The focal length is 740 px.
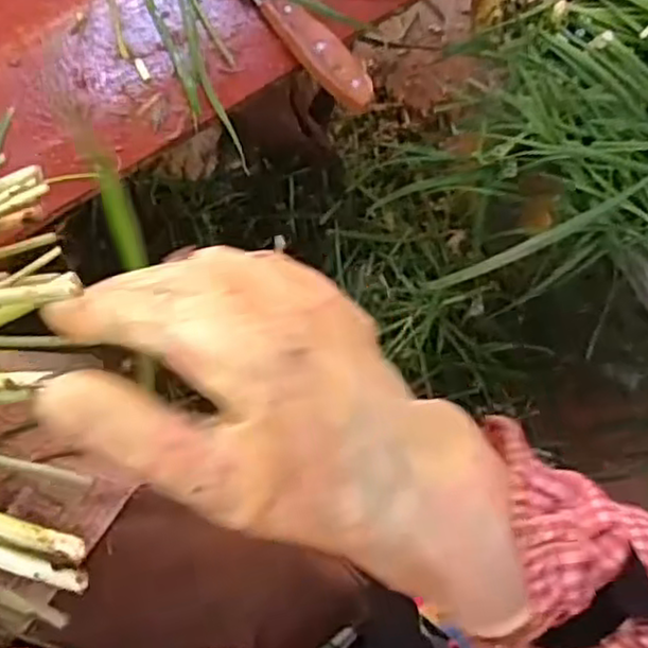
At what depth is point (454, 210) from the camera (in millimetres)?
892

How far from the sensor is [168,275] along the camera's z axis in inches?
9.99

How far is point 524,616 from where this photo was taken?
26.0cm

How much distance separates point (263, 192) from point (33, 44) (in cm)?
35.0

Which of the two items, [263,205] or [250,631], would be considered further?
[263,205]

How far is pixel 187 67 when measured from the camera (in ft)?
1.81

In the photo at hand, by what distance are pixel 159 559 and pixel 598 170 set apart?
0.45 metres

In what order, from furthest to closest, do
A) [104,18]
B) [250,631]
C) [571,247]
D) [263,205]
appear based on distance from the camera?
[263,205]
[571,247]
[104,18]
[250,631]

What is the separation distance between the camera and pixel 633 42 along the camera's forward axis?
24.01 inches

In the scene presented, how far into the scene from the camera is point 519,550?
0.26m

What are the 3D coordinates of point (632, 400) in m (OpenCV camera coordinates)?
(0.360, 0.087, 0.910)

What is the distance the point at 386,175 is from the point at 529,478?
2.239 ft

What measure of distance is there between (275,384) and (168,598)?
231 millimetres

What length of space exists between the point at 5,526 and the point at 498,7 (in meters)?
0.56

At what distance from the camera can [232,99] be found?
1.850 feet

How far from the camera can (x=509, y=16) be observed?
2.039 feet

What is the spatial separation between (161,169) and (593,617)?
0.71 metres

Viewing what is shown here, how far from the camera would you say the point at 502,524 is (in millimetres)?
263

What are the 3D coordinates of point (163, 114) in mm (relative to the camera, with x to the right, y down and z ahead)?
(-124, -162, 549)

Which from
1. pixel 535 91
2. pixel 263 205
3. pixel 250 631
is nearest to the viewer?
pixel 250 631

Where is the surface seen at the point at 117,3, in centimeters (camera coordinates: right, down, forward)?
(-16.4, -25.3, 55.4)

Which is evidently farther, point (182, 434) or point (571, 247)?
point (571, 247)

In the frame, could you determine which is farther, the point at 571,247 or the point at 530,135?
the point at 571,247
